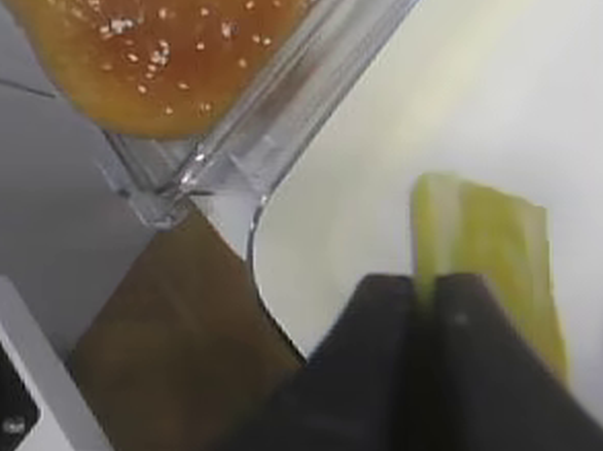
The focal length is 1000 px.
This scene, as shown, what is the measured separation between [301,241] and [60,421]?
0.620 feet

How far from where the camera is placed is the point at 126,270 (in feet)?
5.062

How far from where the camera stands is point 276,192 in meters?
0.313

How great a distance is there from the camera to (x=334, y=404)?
0.286ft

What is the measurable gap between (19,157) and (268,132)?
3.170ft

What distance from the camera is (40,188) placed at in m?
1.316

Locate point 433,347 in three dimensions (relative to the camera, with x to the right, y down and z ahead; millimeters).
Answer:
(15, 14, 114)

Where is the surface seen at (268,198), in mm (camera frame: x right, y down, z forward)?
(-10, -8, 315)

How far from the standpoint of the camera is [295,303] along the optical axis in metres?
0.316

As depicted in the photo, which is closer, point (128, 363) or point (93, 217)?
point (93, 217)

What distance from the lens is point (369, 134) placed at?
315 mm

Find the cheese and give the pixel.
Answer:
(484, 248)

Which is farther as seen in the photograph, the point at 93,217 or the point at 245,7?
the point at 93,217

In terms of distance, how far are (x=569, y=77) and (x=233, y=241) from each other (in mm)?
134

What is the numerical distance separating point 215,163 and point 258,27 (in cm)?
4.5

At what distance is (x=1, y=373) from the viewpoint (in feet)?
1.553

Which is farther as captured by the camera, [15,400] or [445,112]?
[15,400]

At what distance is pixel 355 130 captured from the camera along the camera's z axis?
311 mm
